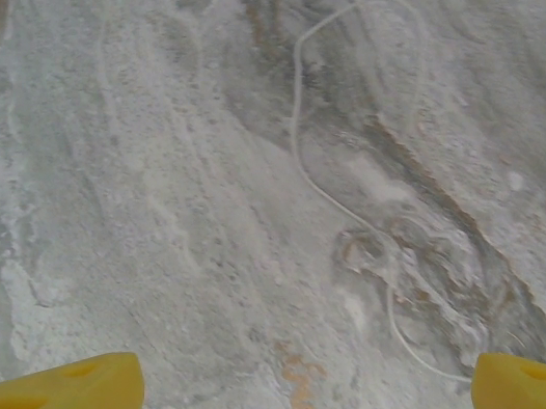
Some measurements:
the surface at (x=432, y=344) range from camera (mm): 193
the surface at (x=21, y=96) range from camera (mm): 180
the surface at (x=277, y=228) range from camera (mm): 189
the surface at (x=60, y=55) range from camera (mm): 185
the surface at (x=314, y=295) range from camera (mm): 187
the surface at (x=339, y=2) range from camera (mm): 211
